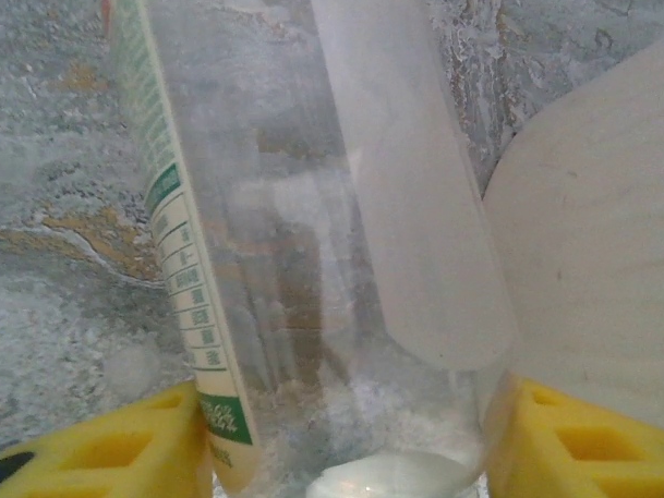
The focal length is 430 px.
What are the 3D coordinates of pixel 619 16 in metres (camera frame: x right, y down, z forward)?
(0.155, -0.125, 0.223)

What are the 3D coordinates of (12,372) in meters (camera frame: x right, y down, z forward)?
(-0.070, 0.027, 0.095)

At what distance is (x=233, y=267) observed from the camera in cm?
11.7

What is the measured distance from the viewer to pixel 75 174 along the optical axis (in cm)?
10.5

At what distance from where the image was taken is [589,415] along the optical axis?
7.1 centimetres

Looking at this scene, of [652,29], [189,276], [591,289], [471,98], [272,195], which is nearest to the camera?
[189,276]

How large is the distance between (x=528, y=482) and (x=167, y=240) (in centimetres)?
7.0

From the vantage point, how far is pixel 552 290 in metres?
0.114

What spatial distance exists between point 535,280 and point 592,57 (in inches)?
6.06

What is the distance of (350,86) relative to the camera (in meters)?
0.141

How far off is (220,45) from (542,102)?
0.455ft

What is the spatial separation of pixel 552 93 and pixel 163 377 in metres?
0.193

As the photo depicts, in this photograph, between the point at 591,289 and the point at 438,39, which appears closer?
the point at 591,289

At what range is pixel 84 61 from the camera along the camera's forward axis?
110mm

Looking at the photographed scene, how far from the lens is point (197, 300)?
0.072m

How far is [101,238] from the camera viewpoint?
0.347ft

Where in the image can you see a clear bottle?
(315, 257)

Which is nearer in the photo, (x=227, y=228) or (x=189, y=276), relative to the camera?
(x=189, y=276)
